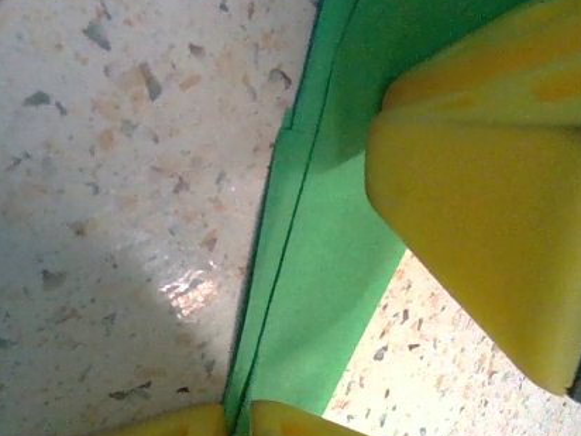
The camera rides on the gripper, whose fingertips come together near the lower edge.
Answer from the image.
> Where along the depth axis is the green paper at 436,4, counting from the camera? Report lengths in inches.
about 3.7 inches
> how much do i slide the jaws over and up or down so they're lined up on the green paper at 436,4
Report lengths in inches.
right 1.4 inches; up 2.5 inches
